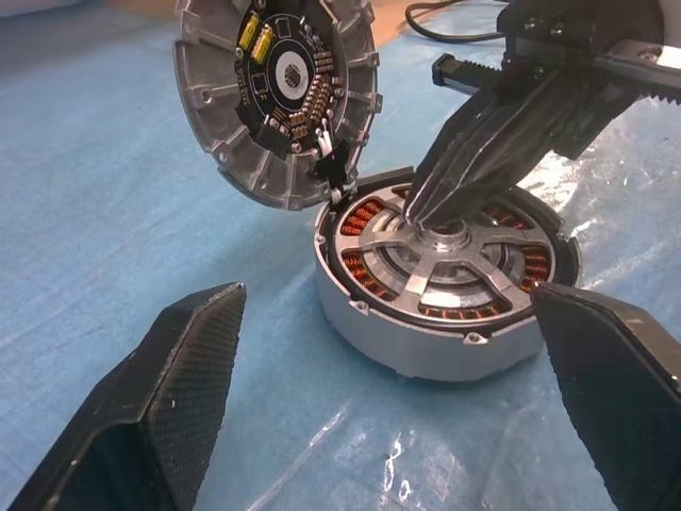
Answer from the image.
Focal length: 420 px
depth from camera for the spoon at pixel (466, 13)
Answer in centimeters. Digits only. Not visible
copper-coiled round motor housing visible? Yes
Depth of the surface at (471, 361) from the viewer (centimeters)? Digits only. 12.7
